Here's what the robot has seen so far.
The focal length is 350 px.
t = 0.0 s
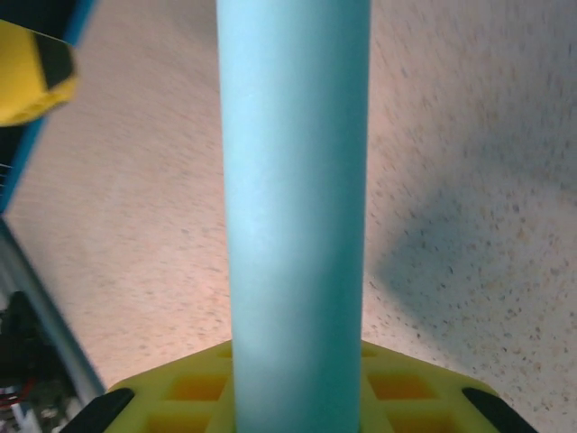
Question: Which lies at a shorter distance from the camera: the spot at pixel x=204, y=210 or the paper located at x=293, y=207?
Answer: the paper located at x=293, y=207

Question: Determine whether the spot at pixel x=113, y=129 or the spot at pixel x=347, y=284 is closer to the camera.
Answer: the spot at pixel x=347, y=284

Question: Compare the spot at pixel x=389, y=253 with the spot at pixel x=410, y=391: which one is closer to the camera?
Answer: the spot at pixel x=410, y=391

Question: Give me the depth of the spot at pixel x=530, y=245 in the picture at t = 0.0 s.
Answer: 0.199 metres

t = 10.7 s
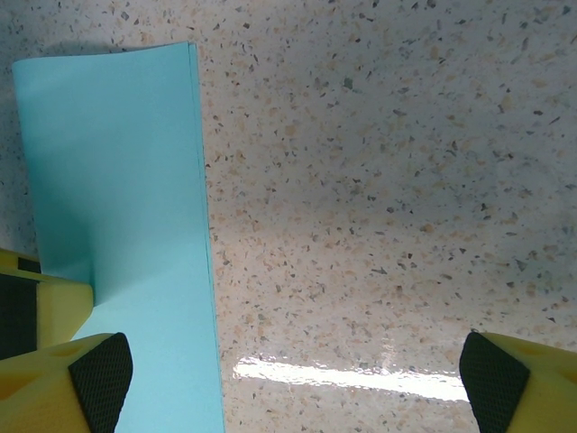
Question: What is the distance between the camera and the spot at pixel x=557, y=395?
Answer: 0.061 metres

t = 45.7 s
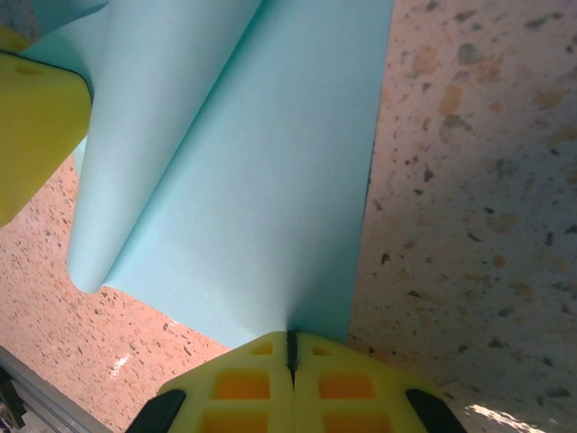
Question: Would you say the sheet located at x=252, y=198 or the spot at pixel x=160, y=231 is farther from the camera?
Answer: the spot at pixel x=160, y=231

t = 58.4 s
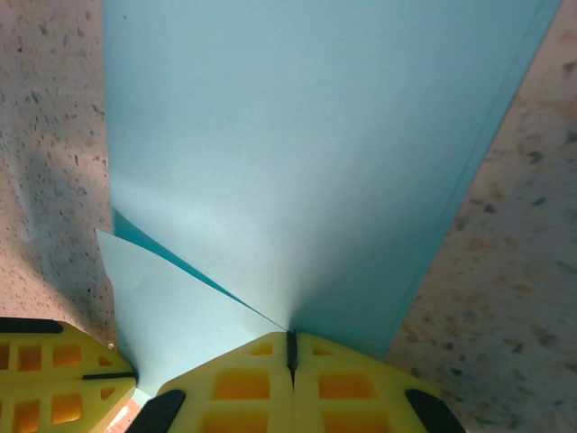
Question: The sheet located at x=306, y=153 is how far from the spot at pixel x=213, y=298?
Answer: 0.057 metres

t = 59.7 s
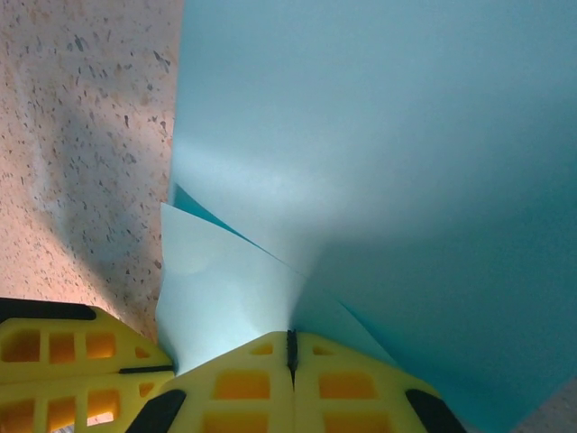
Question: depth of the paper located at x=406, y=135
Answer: 0.062 metres

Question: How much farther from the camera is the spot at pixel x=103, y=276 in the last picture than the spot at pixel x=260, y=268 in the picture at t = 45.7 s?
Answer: 0.062 metres

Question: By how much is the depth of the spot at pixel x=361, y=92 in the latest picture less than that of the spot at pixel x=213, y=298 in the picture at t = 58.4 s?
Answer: 0.044 metres

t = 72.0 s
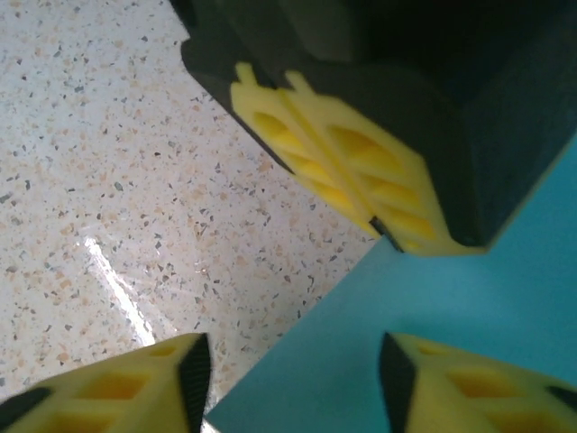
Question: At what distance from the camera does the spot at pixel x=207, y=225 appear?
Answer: 0.137 metres

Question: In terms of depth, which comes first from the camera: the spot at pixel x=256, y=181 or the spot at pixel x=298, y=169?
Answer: the spot at pixel x=298, y=169

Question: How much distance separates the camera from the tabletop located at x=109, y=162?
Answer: 0.144 metres

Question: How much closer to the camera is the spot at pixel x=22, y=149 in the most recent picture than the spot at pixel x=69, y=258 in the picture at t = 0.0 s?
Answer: 0.305 metres

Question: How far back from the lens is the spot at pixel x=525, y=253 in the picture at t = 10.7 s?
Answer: 0.111 metres

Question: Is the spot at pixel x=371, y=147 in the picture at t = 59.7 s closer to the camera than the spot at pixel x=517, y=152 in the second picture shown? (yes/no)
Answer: yes

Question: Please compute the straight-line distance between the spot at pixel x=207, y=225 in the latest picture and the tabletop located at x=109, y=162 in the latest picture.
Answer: 0.049 metres

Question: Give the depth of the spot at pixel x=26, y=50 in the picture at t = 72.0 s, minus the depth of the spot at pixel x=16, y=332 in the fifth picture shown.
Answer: 0.049 metres

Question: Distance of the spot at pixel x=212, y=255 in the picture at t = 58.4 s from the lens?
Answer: 0.102 metres

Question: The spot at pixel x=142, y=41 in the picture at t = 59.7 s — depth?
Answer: 0.092 metres

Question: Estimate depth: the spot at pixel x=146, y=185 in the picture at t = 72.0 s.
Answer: 0.141 metres

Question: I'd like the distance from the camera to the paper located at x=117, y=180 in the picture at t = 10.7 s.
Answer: 0.173 metres

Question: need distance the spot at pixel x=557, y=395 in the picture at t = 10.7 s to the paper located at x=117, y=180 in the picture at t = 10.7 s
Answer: 0.180 metres

